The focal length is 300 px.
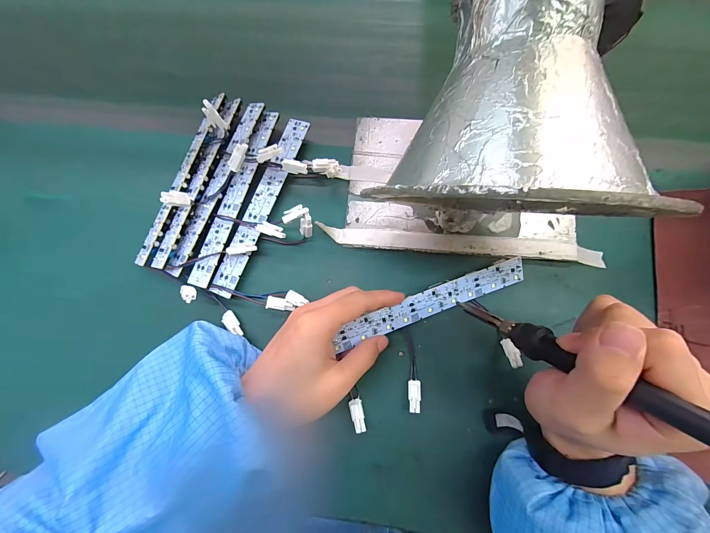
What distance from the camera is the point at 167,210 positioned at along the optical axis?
11.51 inches

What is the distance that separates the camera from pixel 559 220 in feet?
0.944

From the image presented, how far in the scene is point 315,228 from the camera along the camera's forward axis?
295mm

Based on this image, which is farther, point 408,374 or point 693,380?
point 408,374

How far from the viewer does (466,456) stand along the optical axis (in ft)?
0.846

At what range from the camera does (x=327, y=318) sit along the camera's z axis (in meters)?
0.216

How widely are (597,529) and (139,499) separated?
28.1cm

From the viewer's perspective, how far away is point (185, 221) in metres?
0.286

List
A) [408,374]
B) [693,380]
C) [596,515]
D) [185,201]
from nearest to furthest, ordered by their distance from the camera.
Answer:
[693,380] < [596,515] < [185,201] < [408,374]

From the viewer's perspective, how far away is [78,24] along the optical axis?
0.340 metres

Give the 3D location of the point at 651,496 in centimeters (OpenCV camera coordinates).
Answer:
(17.9, 13.9, 18.1)

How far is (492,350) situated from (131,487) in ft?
0.949

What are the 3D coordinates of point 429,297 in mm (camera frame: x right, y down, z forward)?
(65, 27, 263)

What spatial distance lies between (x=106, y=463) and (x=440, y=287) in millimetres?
272

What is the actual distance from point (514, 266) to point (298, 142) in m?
0.243

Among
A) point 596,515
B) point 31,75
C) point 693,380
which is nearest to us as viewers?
point 693,380

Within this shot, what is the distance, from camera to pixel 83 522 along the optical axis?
0.595 feet

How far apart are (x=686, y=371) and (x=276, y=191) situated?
30.5 cm

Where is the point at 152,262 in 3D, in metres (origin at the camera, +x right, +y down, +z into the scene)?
(-0.191, -0.004, 0.282)

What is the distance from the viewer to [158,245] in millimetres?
286

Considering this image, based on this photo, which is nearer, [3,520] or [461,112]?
[461,112]

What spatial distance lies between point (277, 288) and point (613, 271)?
318mm

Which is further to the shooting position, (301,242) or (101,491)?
(301,242)
